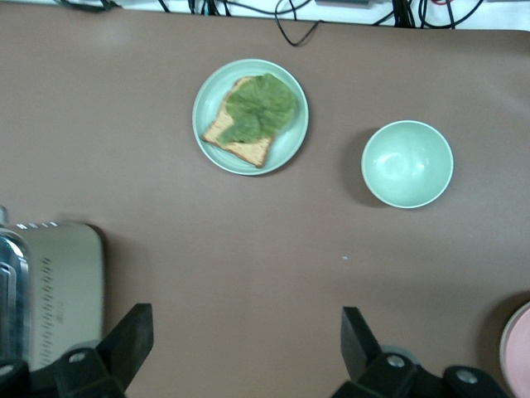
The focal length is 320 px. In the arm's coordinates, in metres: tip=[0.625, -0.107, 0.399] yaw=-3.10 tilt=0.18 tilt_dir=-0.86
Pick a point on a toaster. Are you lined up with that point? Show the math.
Toaster: at (50, 260)
Going straight down, the gripper lands at: (287, 249)
Gap right in the image ≈ -0.337 m
Gap up in the image ≈ -0.001 m
Image right, in the arm's axes = (cos(yaw), sin(yaw)) = (cos(-3.10), sin(-3.10)) = (-0.999, -0.042)
Image up, in the arm's axes = (-sin(yaw), cos(yaw)) = (0.042, -0.999)
Move = gap right × image right + gap up × image up = -0.337 × (-0.999, -0.042) + (-0.001) × (0.042, -0.999) = (0.337, 0.015) m
Target = tip + move = (0.625, -0.107) + (0.337, 0.015) = (0.962, -0.092) m
Distance to move = √(0.337² + 0.015²) = 0.337 m
Lined up (within 0.02 m)? 0.337 ≥ 0.02, so no
